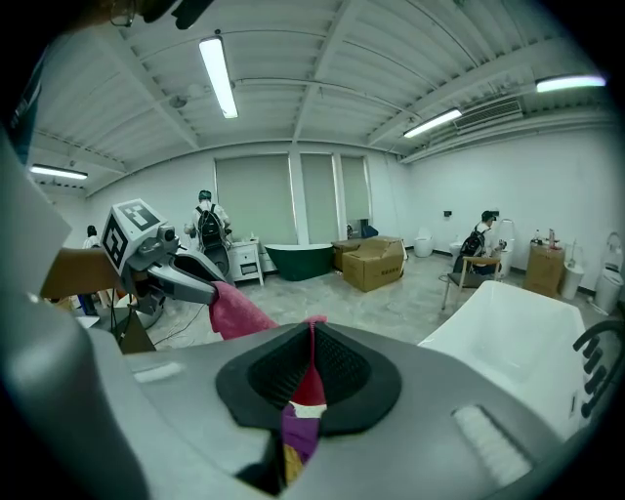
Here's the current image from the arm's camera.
(1) Quick check: how far is the spot at x=208, y=253 from the spot at x=324, y=149? Answer in feet.
Solution: 10.6 feet
(2) How far does the camera sit from the spot at x=329, y=224? Answer in feet.
Solution: 11.5 feet
(3) Tell me the distance from the viewpoint to the spot at x=405, y=127. Answer in feet.
Solution: 7.6 feet
(4) i need the depth for the spot at x=437, y=282
Answer in feet.
Solution: 6.3 feet
(5) Please identify which of the spot at x=401, y=257 and the spot at x=384, y=145 is nearest the camera.
Solution: the spot at x=401, y=257
(6) Report the depth value at the spot at x=324, y=149. Answer in feet.
Solution: 10.2 feet
